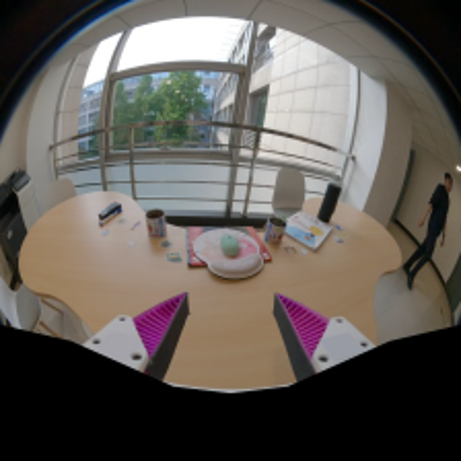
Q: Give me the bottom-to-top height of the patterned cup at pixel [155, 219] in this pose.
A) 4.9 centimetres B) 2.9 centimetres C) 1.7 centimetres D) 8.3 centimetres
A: D
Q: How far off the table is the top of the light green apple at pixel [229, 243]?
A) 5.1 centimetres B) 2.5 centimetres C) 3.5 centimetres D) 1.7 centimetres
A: C
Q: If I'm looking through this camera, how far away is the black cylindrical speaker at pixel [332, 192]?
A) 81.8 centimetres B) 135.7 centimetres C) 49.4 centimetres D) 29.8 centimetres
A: A
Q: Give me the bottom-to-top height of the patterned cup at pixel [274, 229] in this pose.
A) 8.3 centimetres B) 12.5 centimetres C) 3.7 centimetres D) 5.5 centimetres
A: A
